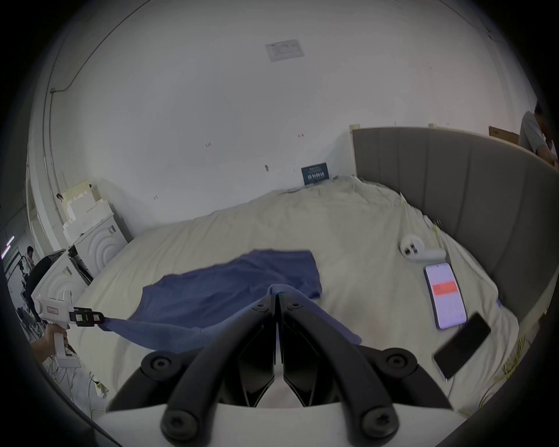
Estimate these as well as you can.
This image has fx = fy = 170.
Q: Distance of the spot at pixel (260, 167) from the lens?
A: 1067 millimeters
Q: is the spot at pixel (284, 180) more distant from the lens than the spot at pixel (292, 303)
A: Yes
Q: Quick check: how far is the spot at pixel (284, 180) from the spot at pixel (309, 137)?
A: 336 millimeters
